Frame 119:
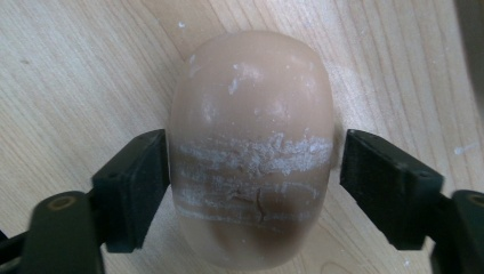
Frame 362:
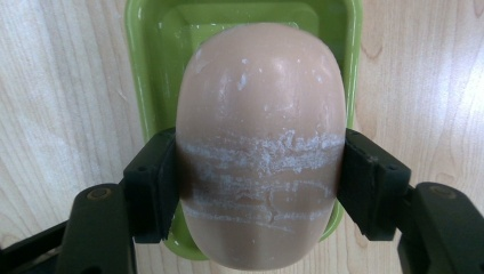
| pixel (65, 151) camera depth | 13.2 centimeters |
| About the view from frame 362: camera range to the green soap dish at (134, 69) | 9.3 centimeters |
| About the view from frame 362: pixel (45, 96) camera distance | 12.4 centimeters |
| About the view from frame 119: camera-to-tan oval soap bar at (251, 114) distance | 6.8 centimeters |
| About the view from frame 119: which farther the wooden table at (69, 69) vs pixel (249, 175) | the wooden table at (69, 69) |
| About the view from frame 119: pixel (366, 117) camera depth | 10.2 centimeters |
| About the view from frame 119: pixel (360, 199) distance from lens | 8.3 centimeters |
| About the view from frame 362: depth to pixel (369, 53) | 13.8 centimeters |
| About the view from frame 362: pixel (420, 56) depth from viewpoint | 14.2 centimeters |
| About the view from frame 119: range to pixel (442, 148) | 10.5 centimeters |
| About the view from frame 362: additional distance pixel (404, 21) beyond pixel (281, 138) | 7.3 centimeters |
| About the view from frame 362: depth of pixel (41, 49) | 11.8 centimeters |
